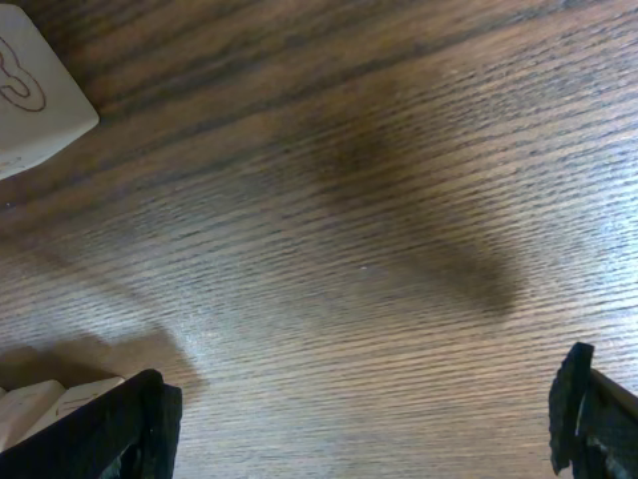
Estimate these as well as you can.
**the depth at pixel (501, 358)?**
11.9 cm.

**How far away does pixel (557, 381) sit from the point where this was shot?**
8.9 cm.

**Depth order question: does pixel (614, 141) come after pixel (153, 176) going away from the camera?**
No.

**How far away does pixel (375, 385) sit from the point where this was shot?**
13.5 cm.

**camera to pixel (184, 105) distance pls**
10.7 cm.

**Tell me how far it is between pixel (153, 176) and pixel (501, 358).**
10.9 cm.

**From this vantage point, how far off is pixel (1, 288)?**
15.5 cm.

